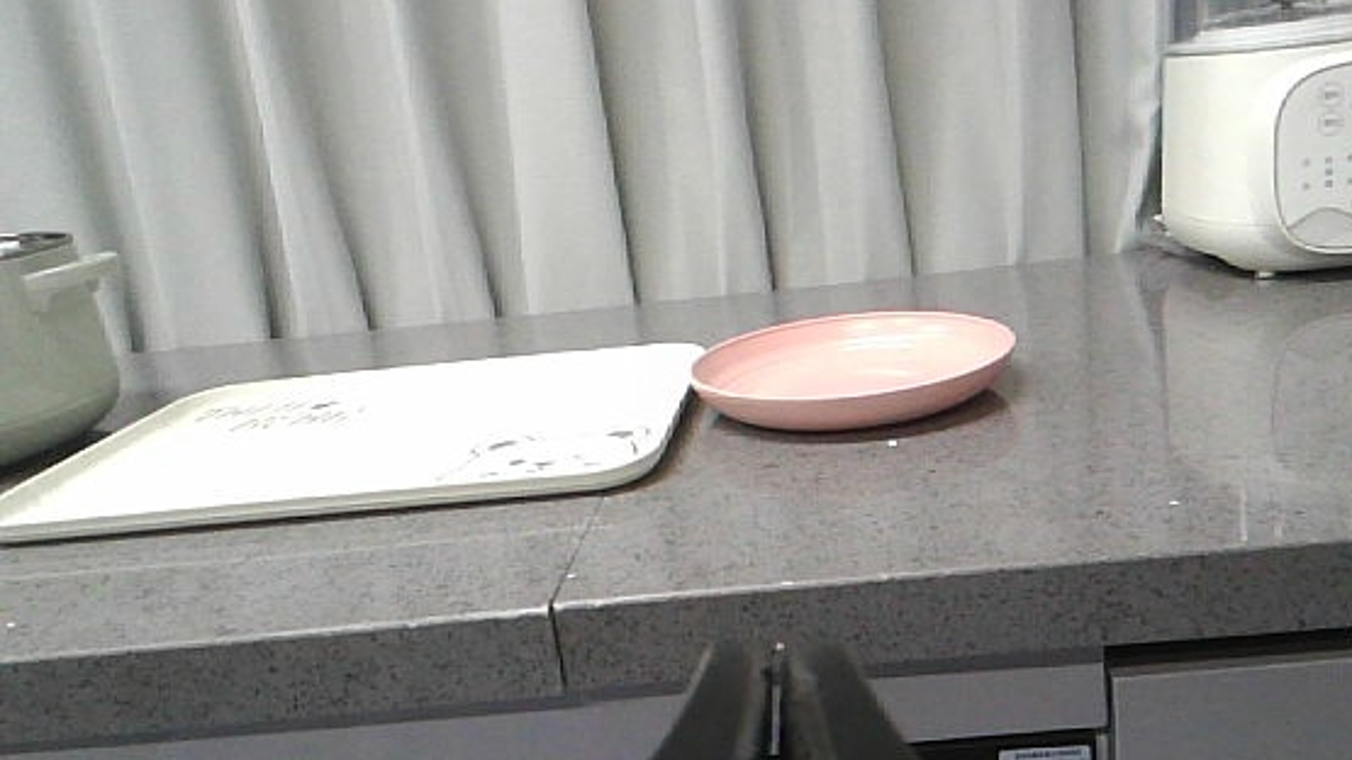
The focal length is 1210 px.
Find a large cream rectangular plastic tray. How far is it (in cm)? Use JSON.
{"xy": [576, 420], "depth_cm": 73.7}
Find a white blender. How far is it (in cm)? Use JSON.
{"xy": [1323, 91], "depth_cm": 83.8}
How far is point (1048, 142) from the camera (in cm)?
106.4
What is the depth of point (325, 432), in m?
0.777
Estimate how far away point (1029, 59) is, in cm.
104.1
